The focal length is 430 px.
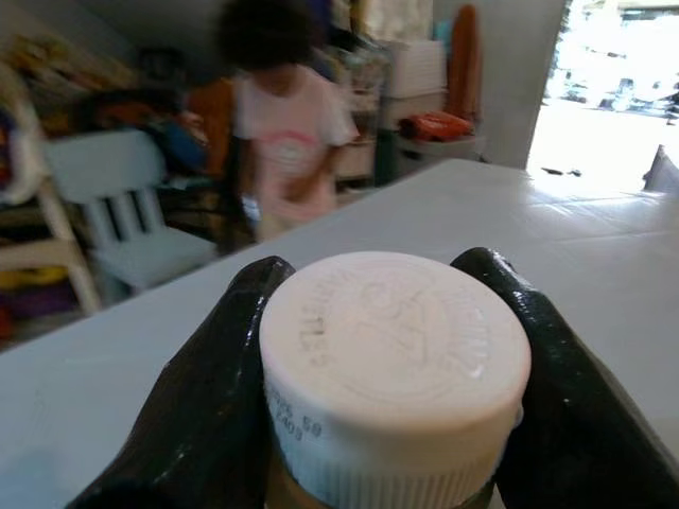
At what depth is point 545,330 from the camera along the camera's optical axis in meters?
0.063

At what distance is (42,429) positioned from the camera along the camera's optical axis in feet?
0.756

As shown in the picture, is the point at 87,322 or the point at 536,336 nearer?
the point at 536,336

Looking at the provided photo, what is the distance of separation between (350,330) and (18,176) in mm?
1375

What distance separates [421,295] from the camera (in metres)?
0.065

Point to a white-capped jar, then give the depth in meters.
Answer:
(394, 361), 0.057 meters

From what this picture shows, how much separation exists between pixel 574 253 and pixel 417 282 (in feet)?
1.469

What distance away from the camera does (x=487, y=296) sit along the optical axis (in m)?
0.066

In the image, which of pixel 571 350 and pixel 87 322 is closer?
pixel 571 350

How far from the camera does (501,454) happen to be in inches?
2.39

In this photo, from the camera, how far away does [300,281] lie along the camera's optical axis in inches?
2.66

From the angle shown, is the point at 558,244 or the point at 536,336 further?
the point at 558,244

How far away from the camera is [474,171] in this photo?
77.2cm

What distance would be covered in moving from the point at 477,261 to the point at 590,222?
0.533 m

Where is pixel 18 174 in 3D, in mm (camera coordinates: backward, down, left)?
(-1125, -199, 847)

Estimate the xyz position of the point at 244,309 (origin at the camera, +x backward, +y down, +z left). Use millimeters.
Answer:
(-66, 9, 15)

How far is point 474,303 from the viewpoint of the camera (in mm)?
65
